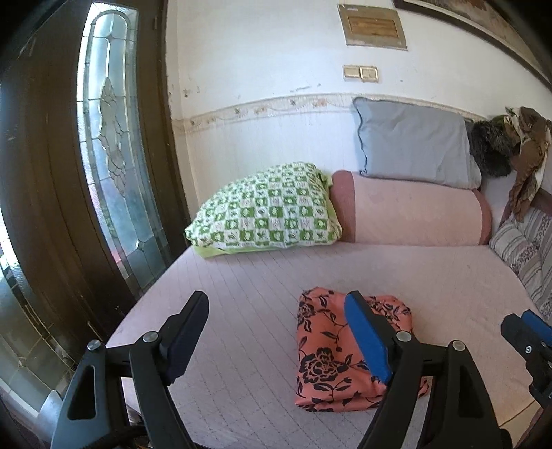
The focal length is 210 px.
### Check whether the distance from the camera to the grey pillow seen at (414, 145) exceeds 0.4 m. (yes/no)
Yes.

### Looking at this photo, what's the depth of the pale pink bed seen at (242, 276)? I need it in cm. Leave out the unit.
62.4

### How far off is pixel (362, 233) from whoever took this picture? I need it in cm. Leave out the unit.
77.0

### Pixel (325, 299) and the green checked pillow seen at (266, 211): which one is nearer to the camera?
pixel (325, 299)

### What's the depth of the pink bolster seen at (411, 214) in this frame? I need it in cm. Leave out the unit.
70.4

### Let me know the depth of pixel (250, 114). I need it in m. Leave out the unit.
0.968

